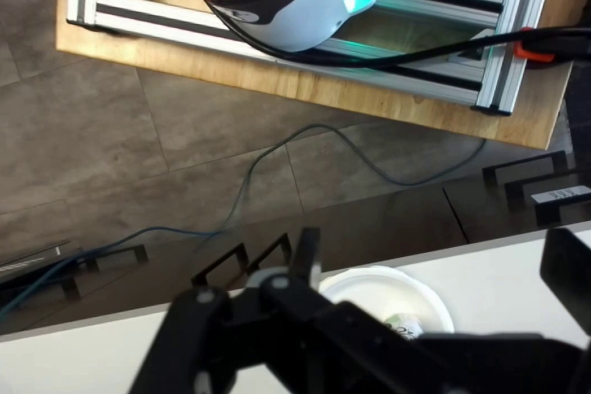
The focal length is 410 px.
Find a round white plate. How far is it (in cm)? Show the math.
Pixel: (379, 292)
Endpoints: (340, 273), (454, 329)
Size in the image = √((454 - 340)² + (329 - 273)²) = 127 px
Actual size ≈ 17.1 cm
Depth = focal length × actual size / size in the image = 410 × 17.1 / 127 = 55.2 cm
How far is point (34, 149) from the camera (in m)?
1.589
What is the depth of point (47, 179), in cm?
160.9
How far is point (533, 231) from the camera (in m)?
0.590
